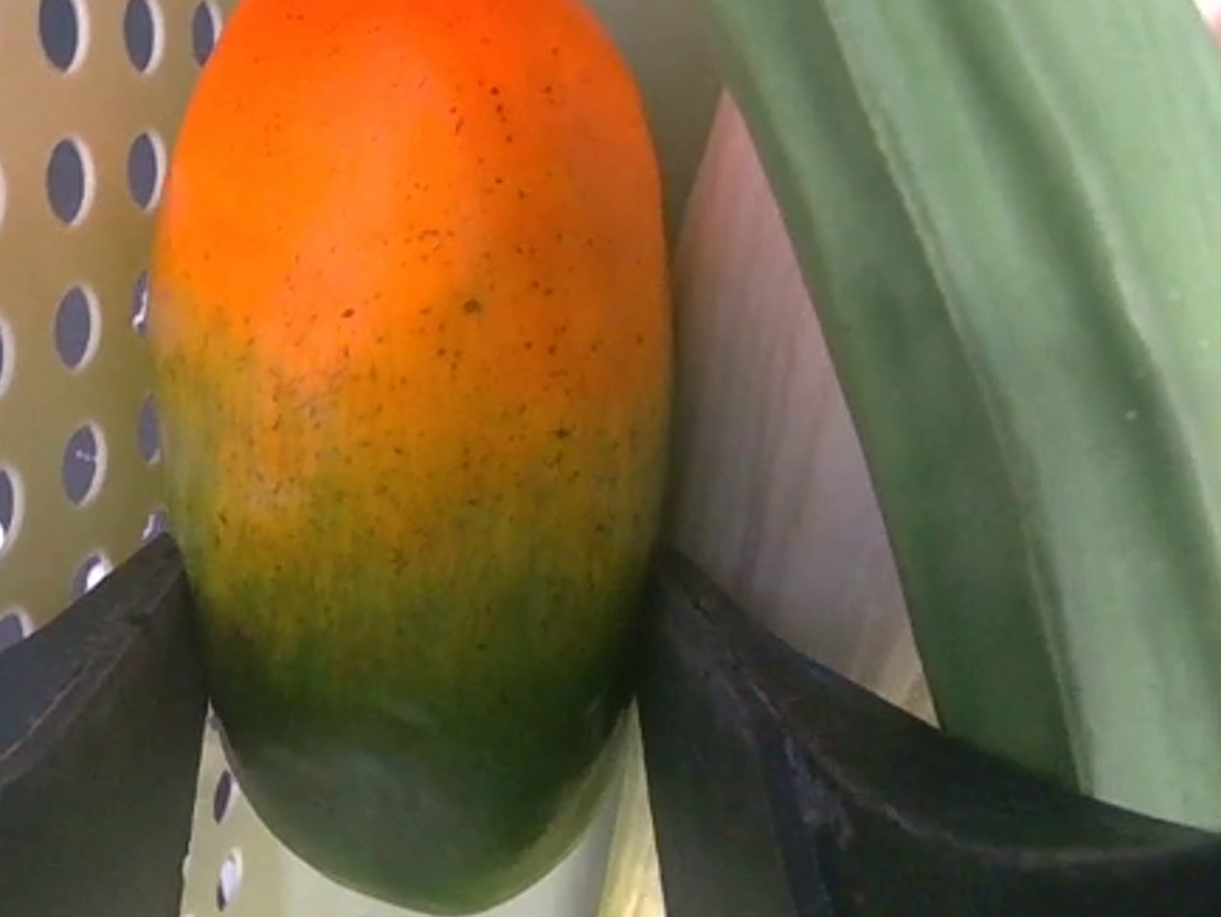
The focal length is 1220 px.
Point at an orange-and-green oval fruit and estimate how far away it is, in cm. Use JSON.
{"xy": [412, 246], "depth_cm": 10.6}
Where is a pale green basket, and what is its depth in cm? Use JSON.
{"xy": [32, 161], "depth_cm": 11.8}
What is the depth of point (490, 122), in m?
0.11
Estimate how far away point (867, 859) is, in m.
0.07
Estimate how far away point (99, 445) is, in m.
0.13
